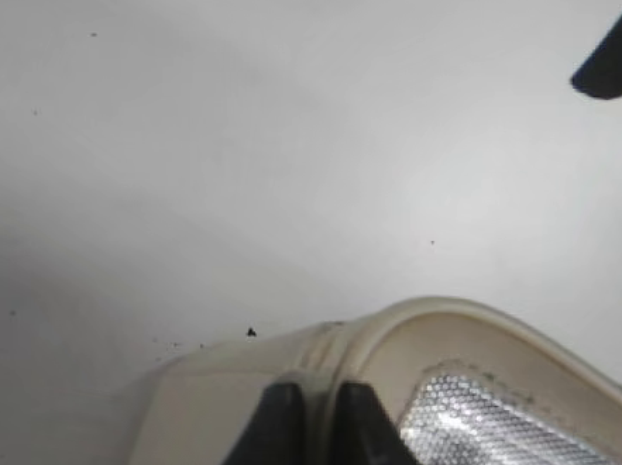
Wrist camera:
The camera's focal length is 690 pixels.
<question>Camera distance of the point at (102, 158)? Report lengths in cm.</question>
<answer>approx. 25.4 centimeters</answer>
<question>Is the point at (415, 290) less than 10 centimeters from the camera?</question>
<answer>no</answer>
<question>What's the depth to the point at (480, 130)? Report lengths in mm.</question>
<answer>approx. 326 millimeters</answer>
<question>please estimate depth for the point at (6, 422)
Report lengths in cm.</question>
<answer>approx. 22.2 centimeters</answer>
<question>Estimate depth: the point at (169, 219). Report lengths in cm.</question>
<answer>approx. 25.9 centimeters</answer>
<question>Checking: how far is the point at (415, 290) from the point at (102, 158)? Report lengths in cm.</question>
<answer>approx. 13.6 centimeters</answer>
